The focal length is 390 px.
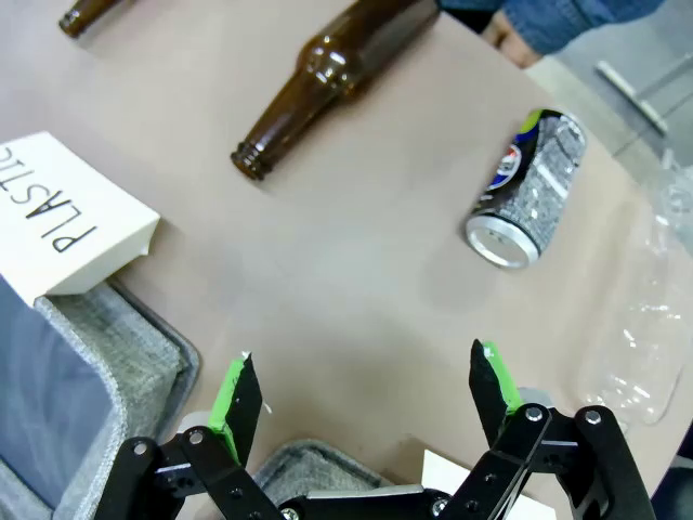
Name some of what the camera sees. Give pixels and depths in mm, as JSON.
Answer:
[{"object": "dark can", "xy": [526, 191], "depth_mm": 228}]

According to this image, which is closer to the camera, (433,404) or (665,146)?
(433,404)

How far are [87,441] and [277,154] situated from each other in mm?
237

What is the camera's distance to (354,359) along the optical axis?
0.821ft

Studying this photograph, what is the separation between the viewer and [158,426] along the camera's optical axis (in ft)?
0.706

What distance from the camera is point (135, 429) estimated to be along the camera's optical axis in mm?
149

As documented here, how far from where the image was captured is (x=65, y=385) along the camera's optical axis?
21.7cm

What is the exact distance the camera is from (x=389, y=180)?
265 mm

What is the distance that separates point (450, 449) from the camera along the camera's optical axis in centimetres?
25.1

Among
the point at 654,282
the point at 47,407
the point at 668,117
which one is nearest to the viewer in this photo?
the point at 47,407

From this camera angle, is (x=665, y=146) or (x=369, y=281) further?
(x=665, y=146)

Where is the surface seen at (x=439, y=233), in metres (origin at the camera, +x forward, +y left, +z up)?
(0.265, -0.063, 0.023)

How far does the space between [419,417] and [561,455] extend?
0.168m

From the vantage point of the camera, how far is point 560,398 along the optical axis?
0.264 metres

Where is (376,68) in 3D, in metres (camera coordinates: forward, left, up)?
(0.240, -0.020, 0.132)

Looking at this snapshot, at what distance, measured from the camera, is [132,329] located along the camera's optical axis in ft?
0.646

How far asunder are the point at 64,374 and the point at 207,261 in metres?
0.134

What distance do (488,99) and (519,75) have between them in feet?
0.155
